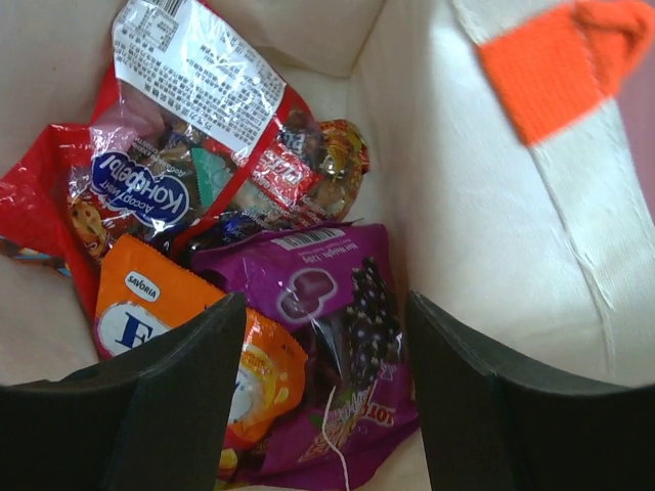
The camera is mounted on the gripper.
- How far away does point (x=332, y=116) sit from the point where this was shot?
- 31.1 cm
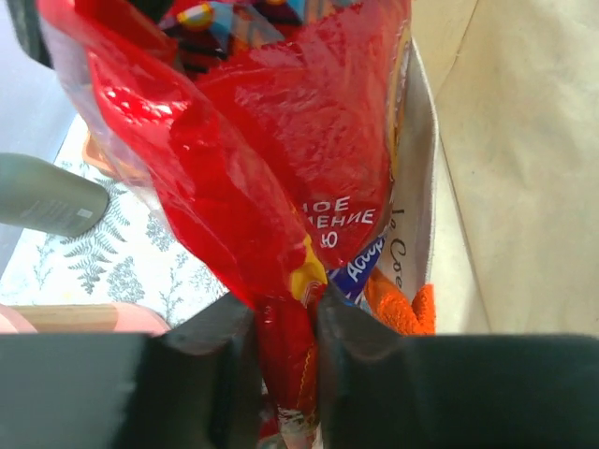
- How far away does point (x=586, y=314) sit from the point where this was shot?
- 29.7 cm
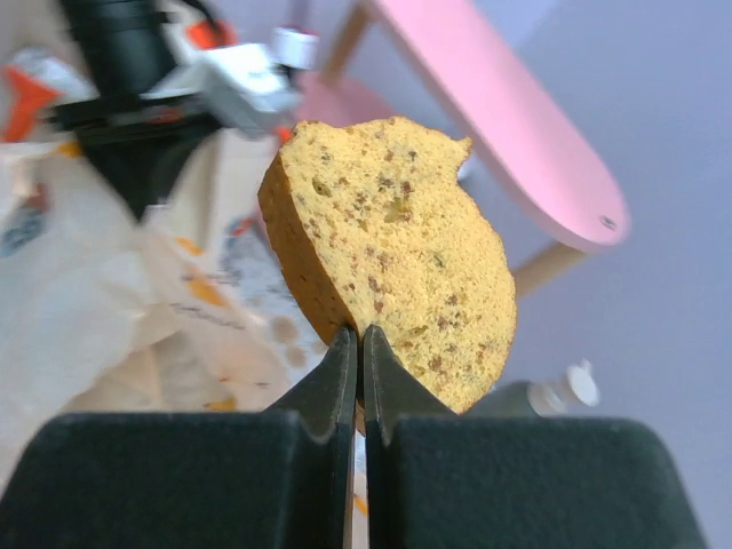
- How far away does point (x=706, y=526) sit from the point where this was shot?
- 51.1 cm
